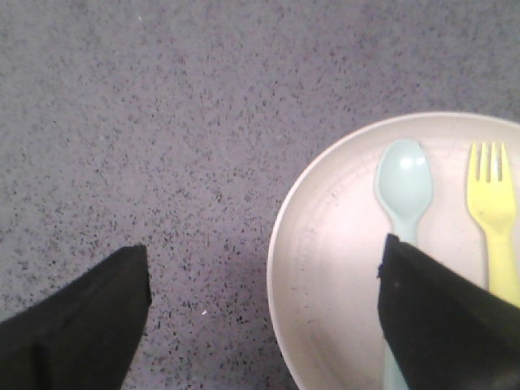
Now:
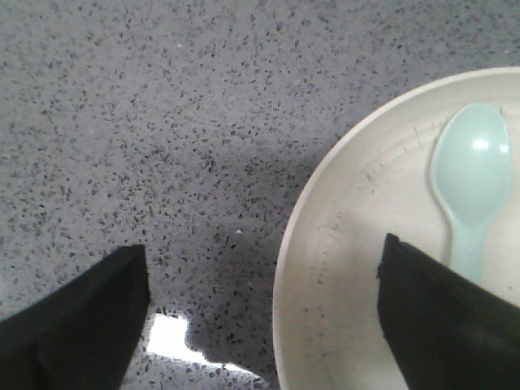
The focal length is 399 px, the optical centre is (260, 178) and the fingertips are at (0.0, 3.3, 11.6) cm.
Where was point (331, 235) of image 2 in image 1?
[309, 236]
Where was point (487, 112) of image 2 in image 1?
[410, 145]
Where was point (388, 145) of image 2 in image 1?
[344, 172]
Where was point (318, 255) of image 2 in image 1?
[300, 250]
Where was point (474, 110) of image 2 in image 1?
[401, 144]
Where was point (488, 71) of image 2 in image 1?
[406, 117]
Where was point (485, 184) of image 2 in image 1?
[414, 193]
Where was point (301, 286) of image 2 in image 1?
[288, 272]
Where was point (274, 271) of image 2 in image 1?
[267, 262]
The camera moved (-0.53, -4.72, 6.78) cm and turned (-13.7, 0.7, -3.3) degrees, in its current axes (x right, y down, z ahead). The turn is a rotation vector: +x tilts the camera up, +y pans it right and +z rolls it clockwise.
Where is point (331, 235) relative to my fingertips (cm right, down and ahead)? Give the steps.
Match in image 1: (309, 236)
Lens distortion: small
Corrected for the turn = (309, 236) rotated by (13.7, -0.7, 3.3) degrees = (303, 143)
Shift in y = 143 - 235 = -92 px
Pixels from centre = 143 - 178 = -35 px
Depth = (focal length * move down - pixels from centre * move ahead) / shift = (399 * (-4.72) - (-35) * 6.78) / (-92) = (-1883.28 - (-237.3)) / (-92) = -1645.98 / (-92) = 17.9 cm
Right of the camera = (x - centre x) * depth / focal length = (331 - 260) * 17.9 / 399 = 3.2 cm
Down from the camera = (y - centre y) * depth / focal length = (235 - 178) * 17.9 / 399 = 2.6 cm
From the fingertips = (right, down, depth) - fingertips = (3.2, 2.6, 17.9) - (0.0, 3.3, 11.6) = (3.2, -0.7, 6.3) cm
Between the fingers? no
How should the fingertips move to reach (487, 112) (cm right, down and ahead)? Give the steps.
Match in image 1: (410, 145)
Lens distortion: small
Corrected for the turn = (410, 145) rotated by (13.7, -0.7, 3.3) degrees = (416, 55)
Shift in x = 416 - 487 = -71 px
Pixels from centre = 416 - 260 = 156 px
Depth = (focal length * move right - pixels from centre * move ahead) / shift = (399 * (-0.53) - 156 * 6.78) / (-71) = (-211.47 - 1057.68) / (-71) = -1269.15 / (-71) = 17.9 cm
Right of the camera ~ 10.0 cm
Down from the camera ~ -2.9 cm
From the fingertips = (right, down, depth) - fingertips = (10.0, -2.9, 17.9) - (0.0, 3.3, 11.6) = (10.0, -6.2, 6.3) cm
Between the fingers? no
